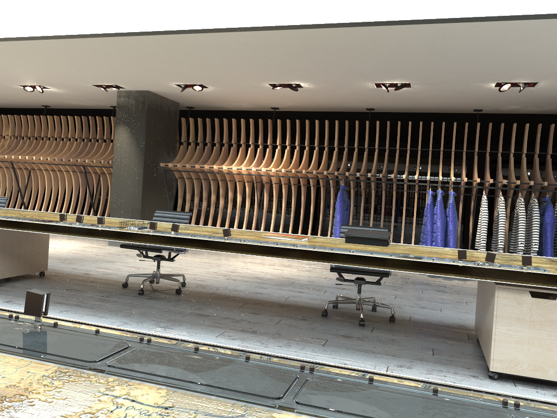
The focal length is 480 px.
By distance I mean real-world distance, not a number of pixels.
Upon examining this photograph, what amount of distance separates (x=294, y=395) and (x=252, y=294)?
175 inches

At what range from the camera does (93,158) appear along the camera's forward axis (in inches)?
389

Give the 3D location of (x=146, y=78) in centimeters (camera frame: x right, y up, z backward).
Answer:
(-205, 189, -749)

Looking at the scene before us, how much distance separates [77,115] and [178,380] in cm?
1354

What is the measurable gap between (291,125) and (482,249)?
21.8 ft

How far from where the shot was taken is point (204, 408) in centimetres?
87

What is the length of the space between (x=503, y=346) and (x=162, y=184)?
7070mm

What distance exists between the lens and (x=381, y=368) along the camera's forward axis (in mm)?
3253

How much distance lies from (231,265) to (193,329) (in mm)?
3380

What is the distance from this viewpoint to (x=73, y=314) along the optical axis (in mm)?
4087

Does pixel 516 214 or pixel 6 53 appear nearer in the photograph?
pixel 6 53

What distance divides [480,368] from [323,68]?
4.13 metres

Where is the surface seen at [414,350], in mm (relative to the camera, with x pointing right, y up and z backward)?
(1043, -1148, -3691)

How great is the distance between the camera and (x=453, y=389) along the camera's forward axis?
103 cm

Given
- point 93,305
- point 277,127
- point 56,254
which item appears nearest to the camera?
point 93,305

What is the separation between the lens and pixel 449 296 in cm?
596

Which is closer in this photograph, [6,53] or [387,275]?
[387,275]

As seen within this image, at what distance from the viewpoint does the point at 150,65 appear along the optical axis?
6.65 metres

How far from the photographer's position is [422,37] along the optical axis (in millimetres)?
4817

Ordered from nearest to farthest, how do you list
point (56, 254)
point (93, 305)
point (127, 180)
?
point (93, 305) → point (56, 254) → point (127, 180)

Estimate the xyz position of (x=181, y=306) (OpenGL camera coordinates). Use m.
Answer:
(-0.92, -1.01, -4.61)

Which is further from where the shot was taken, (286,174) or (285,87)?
(286,174)

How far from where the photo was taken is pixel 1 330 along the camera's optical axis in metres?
1.19
